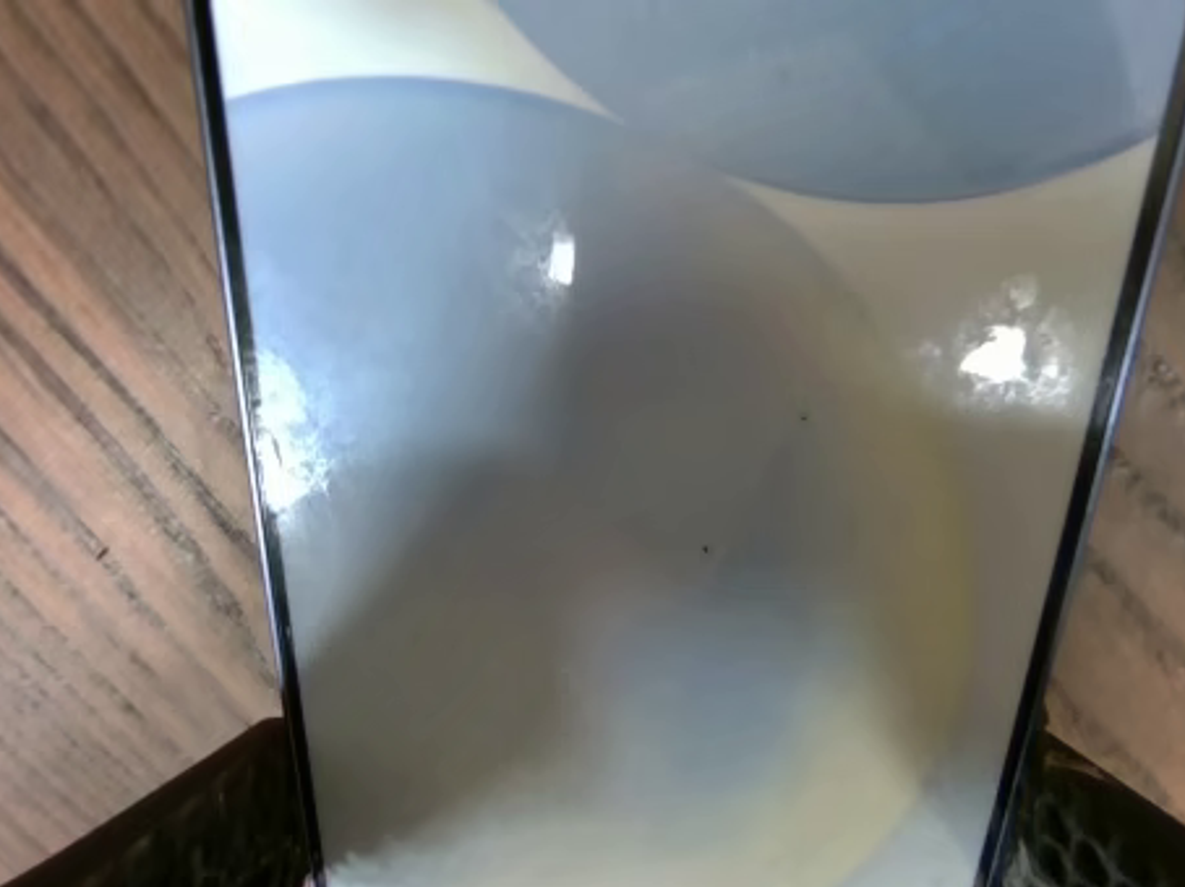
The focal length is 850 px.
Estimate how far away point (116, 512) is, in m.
0.090
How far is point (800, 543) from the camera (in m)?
0.074
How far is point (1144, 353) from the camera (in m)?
0.079
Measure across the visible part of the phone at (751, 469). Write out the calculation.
Real size ≈ 7.3 cm
Opposite edges: (251, 469), (1097, 469)
Size in pixels = 1097 − 251 = 846 px
